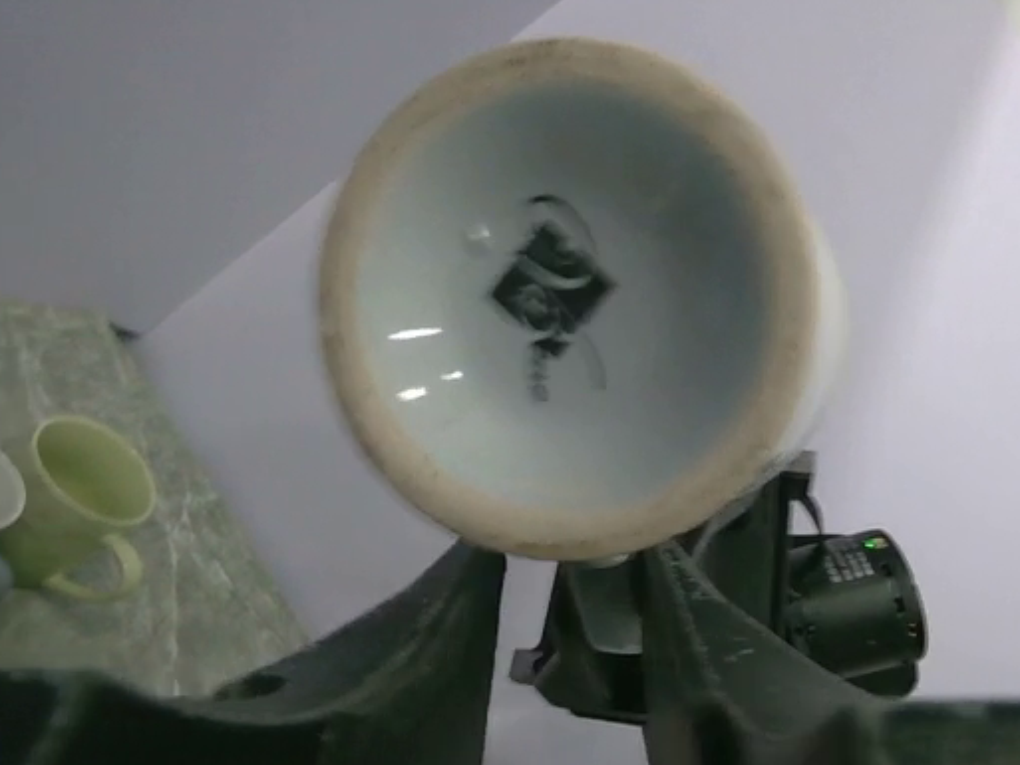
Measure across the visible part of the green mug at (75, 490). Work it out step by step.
Physical size ≈ 12.0 cm
Edge pixels: (63, 593), (85, 418)
Size in the image = √((85 - 63)² + (593 - 418)²) = 176 px
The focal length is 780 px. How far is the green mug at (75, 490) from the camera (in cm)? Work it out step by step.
Depth = focal length · physical size / size in the image = 780 · 12.0 / 176 = 53.2 cm
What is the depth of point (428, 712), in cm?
9.3
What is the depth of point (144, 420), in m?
0.738
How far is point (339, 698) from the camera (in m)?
0.070
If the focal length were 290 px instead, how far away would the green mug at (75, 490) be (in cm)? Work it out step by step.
Depth = focal length · physical size / size in the image = 290 · 12.0 / 176 = 19.8 cm
